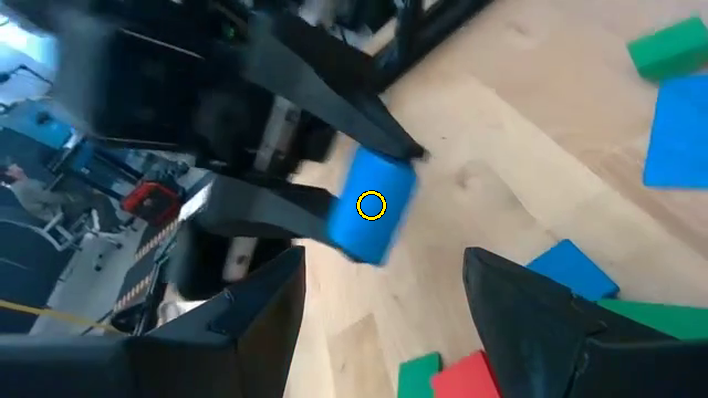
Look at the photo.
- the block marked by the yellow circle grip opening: 19 mm
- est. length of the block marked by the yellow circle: 32 mm
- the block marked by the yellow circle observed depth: 105 mm
